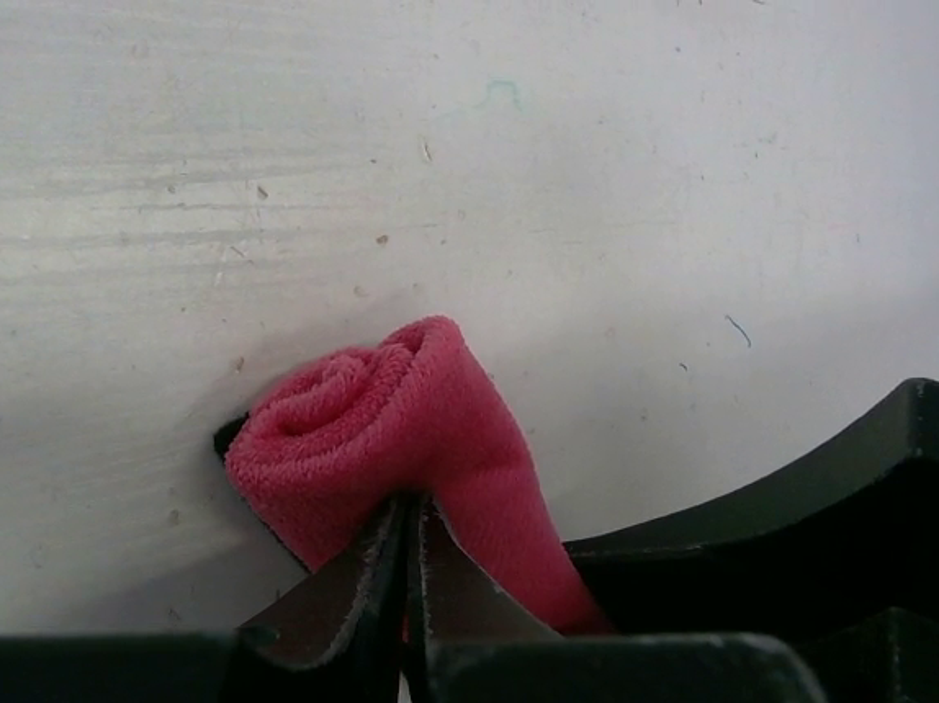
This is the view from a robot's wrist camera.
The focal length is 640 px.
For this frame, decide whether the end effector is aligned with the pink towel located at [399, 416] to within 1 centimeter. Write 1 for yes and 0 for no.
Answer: 0
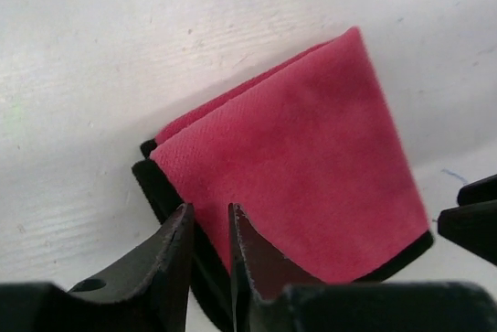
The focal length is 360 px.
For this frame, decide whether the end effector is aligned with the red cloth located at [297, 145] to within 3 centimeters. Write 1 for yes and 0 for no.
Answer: 0
